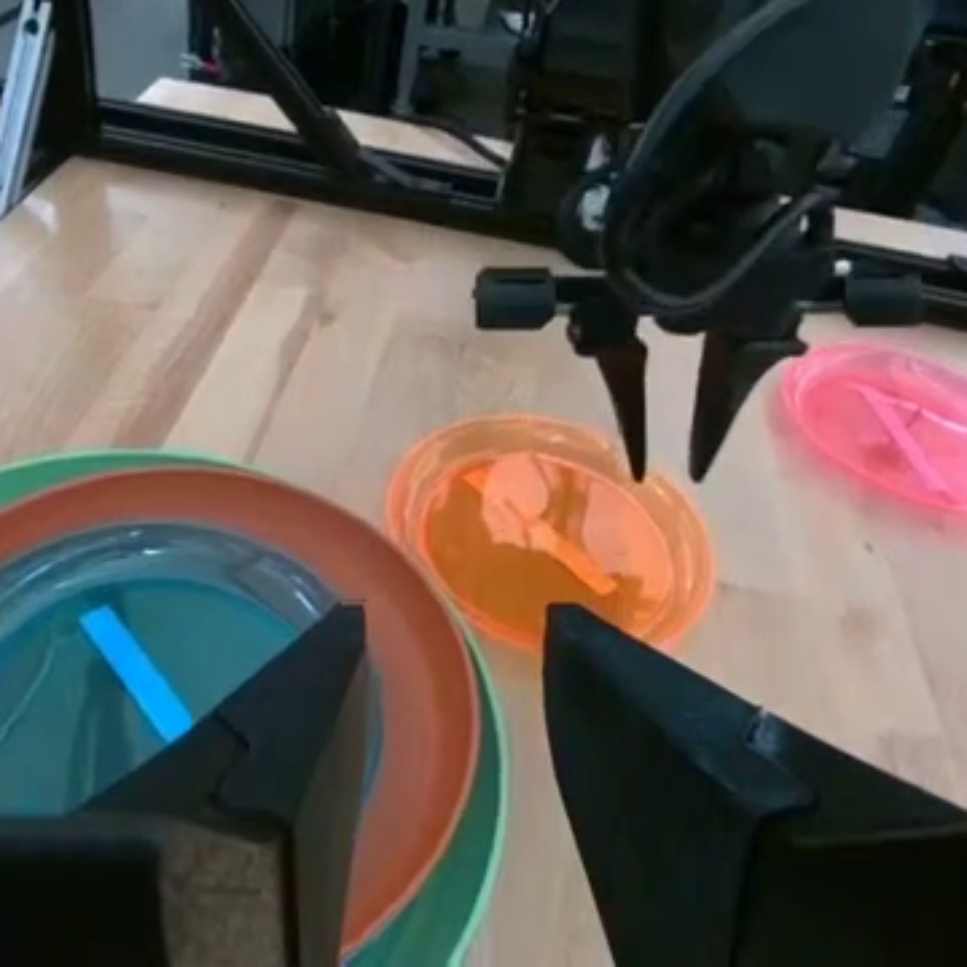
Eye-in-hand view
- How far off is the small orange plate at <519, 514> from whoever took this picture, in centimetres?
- 43.4cm
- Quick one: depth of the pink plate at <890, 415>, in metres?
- 0.537m
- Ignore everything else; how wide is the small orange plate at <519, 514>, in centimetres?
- 15.9cm
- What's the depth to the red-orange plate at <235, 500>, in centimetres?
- 34.4cm
